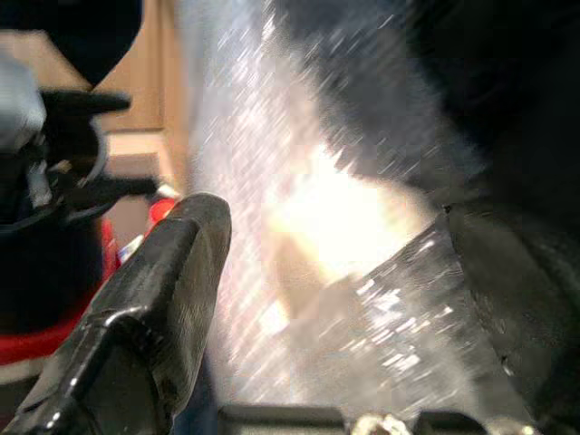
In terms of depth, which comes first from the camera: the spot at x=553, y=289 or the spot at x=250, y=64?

The spot at x=553, y=289.

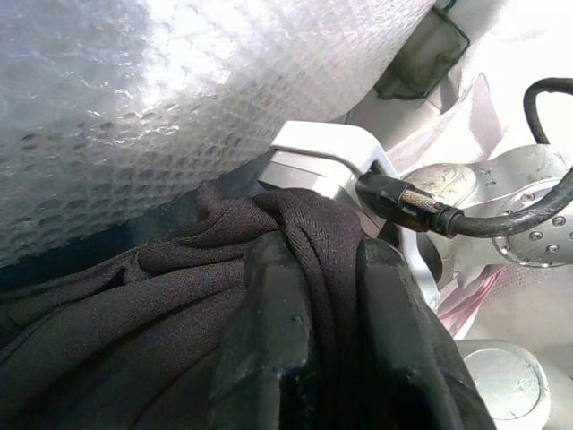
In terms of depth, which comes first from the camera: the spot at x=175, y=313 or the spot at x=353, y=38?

The spot at x=175, y=313.

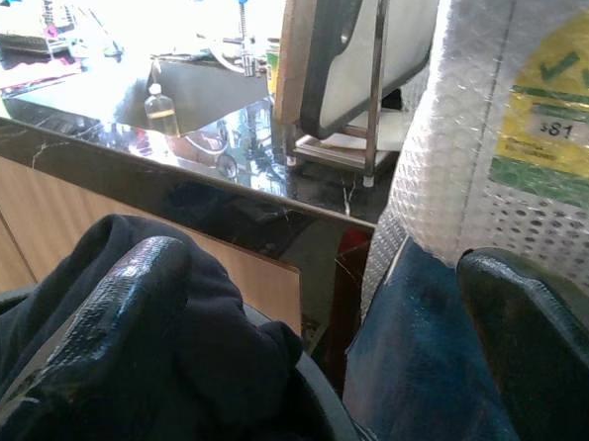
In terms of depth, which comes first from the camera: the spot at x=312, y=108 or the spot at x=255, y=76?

The spot at x=312, y=108.

